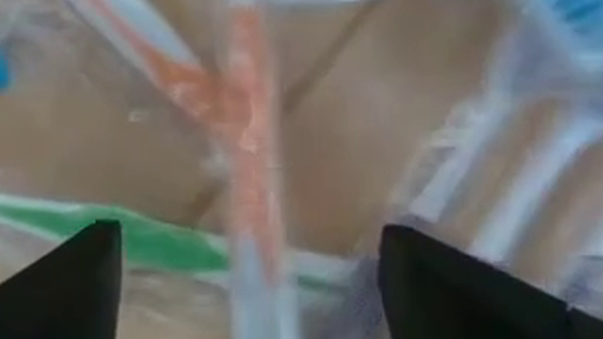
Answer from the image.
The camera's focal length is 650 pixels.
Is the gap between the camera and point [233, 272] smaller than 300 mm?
yes

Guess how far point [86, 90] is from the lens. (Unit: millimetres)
148

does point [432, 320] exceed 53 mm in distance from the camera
yes

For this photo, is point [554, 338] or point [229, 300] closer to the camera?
point [554, 338]

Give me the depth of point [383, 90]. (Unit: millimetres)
159

